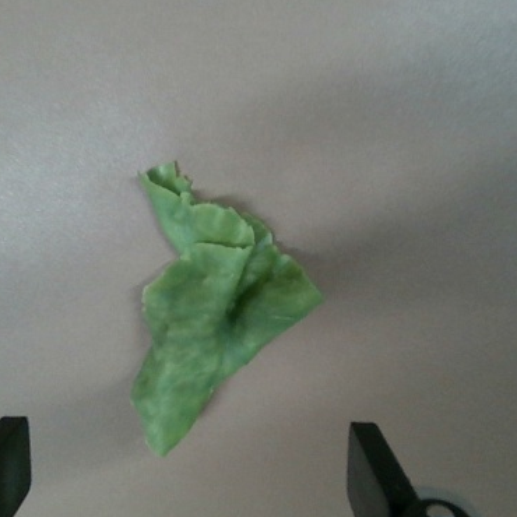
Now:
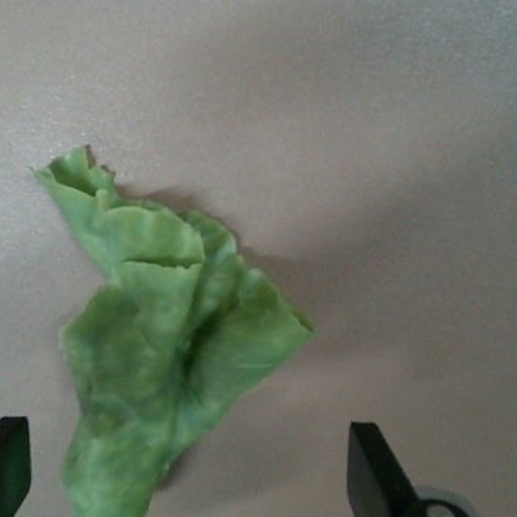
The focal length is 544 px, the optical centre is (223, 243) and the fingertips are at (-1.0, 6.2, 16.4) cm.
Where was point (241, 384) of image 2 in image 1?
[272, 331]
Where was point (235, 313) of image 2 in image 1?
[271, 283]
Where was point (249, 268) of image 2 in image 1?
[281, 254]
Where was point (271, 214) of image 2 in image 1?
[298, 219]
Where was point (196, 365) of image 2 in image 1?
[240, 318]
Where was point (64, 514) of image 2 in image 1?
[129, 426]
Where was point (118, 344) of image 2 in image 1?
[190, 297]
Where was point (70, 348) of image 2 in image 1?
[151, 301]
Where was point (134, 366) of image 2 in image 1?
[200, 313]
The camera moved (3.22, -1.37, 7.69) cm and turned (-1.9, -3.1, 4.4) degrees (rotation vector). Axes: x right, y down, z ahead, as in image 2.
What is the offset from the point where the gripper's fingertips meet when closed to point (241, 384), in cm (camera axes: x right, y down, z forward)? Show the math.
In image 1: (272, 331)
Lens distortion: small
Corrected for the turn = (272, 331) rotated by (1.9, 3.1, -4.4) degrees = (307, 308)
Shift in y = 308 - 384 = -76 px
Pixels from centre = 308 - 243 = 65 px
Depth = (focal length × move down - pixels from centre × move ahead) / shift = (544 × (-1.37) - 65 × 7.69) / (-76) = (-745.28 - 499.85) / (-76) = -1245.13 / (-76) = 16.4 cm
Right of the camera = (x - centre x) × depth / focal length = (241 - 223) × 16.4 / 544 = 0.5 cm
Down from the camera = (y - centre y) × depth / focal length = (384 - 243) × 16.4 / 544 = 4.3 cm
From the fingertips = (right, down, depth) - fingertips = (0.5, 4.3, 16.4) - (-1.0, 6.2, 16.4) = (1.5, -1.9, 0.0) cm
Would the fingertips close on that exact spot? no
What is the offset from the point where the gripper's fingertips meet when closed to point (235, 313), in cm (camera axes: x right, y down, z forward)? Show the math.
In image 1: (271, 283)
Lens distortion: small
Corrected for the turn = (271, 283) rotated by (1.9, 3.1, -4.4) degrees = (303, 260)
Shift in x = 303 - 235 = 68 px
Pixels from centre = 303 - 223 = 80 px
Depth = (focal length × move right - pixels from centre × move ahead) / shift = (544 × 3.22 - 80 × 7.69) / 68 = (1751.68 - 615.2) / 68 = 1136.48 / 68 = 16.7 cm
Right of the camera = (x - centre x) × depth / focal length = (235 - 223) × 16.7 / 544 = 0.4 cm
Down from the camera = (y - centre y) × depth / focal length = (313 - 243) × 16.7 / 544 = 2.1 cm
From the fingertips = (right, down, depth) - fingertips = (0.4, 2.1, 16.7) - (-1.0, 6.2, 16.4) = (1.4, -4.1, 0.3) cm
Would the fingertips close on that exact spot? no
